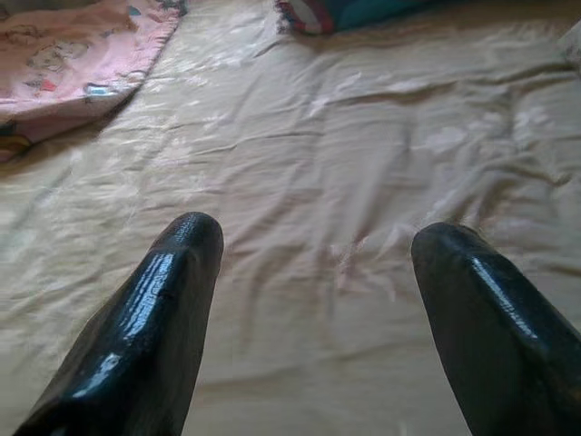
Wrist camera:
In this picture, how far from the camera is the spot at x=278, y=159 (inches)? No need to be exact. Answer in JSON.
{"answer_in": 22}
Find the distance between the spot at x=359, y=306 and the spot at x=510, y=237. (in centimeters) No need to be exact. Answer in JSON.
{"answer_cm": 19}
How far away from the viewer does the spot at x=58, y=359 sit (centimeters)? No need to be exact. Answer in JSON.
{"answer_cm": 40}
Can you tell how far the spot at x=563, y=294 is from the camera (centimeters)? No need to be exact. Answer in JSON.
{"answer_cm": 34}
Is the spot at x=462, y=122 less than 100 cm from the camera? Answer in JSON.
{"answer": true}
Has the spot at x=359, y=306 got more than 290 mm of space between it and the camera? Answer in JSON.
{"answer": true}
